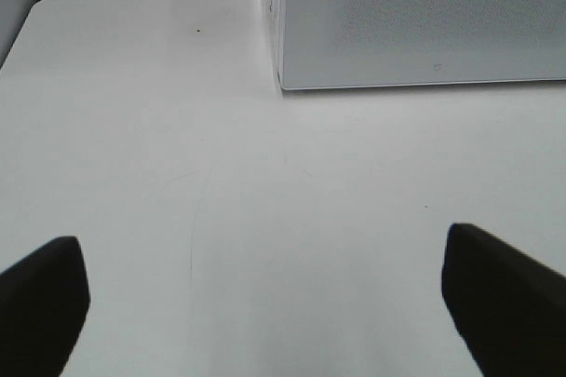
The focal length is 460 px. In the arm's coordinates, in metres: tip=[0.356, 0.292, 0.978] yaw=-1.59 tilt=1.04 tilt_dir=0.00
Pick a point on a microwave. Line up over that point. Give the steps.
Microwave: pixel (417, 24)
Spot straight below the gripper: below the image
Error right in the image ≈ 0.152 m
Error up in the image ≈ 0.350 m
Image right, in the arm's axes = (cos(yaw), sin(yaw)) = (cos(-1.59), sin(-1.59)) = (-0.019, -1.000)
Image up, in the arm's axes = (-sin(yaw), cos(yaw)) = (1.000, -0.019)
Move = error right × image right + error up × image up = 0.152 × (-0.019, -1.000) + 0.350 × (1.000, -0.019) = (0.347, -0.159) m
Target = tip + move = (0.356, 0.292) + (0.347, -0.159) = (0.703, 0.133) m
Distance to move = √(0.347² + (-0.159)²) = 0.382 m
Lined up already (within 0.02 m)? 0.382 ≥ 0.02, so no
